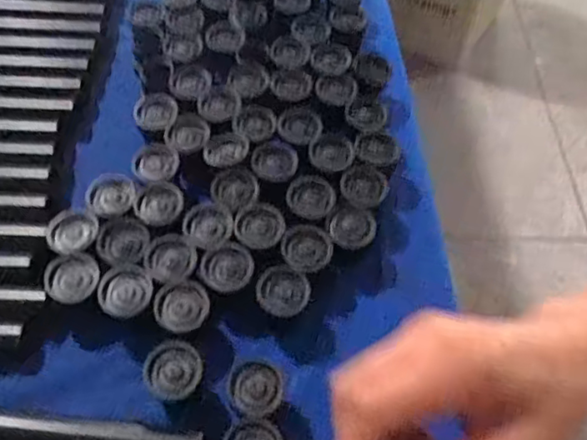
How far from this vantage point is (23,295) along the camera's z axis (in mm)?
395

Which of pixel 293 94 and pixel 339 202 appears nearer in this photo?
pixel 339 202

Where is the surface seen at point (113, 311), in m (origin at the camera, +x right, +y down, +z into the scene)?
(-0.116, 0.059, 0.379)

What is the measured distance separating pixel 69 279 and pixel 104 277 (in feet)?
0.076

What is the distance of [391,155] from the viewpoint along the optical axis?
46.6cm

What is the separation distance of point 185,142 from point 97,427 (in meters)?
0.216

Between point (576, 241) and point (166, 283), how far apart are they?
1142 millimetres

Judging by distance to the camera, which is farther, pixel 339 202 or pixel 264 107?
pixel 264 107

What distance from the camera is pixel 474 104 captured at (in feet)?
4.812

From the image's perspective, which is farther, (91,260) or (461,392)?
(91,260)

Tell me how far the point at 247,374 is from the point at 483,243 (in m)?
0.991

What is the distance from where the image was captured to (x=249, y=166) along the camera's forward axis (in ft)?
1.452

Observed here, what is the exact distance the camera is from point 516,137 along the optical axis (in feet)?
4.764

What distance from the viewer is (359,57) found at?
509 mm

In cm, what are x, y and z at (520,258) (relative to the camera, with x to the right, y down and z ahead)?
(47.3, 8.1, 125.1)

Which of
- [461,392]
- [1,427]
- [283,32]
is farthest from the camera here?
[283,32]

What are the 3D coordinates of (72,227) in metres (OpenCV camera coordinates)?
(-0.157, 0.006, 0.416)

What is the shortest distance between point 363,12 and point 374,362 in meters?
0.374

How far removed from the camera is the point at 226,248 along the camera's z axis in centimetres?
40.7

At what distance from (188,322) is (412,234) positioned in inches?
7.05

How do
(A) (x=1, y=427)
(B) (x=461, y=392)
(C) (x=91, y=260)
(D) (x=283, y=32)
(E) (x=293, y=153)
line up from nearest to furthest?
1. (B) (x=461, y=392)
2. (A) (x=1, y=427)
3. (C) (x=91, y=260)
4. (E) (x=293, y=153)
5. (D) (x=283, y=32)

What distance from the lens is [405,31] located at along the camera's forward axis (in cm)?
145.2

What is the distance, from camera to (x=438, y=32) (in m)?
1.463
